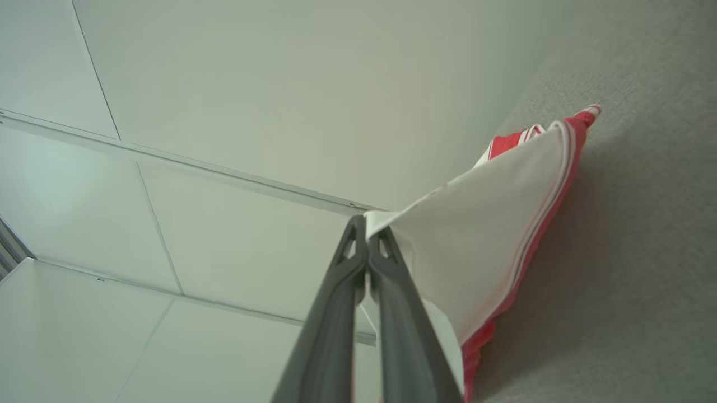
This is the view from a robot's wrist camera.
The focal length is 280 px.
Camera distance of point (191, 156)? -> 737 millimetres.
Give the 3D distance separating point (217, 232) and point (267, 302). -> 487 millimetres.
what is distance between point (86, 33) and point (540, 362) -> 908 millimetres.
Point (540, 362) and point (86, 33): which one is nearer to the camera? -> Point (540, 362).
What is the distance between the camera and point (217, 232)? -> 941 millimetres.
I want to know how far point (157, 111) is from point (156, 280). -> 807 millimetres.
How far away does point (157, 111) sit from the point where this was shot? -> 651 millimetres.
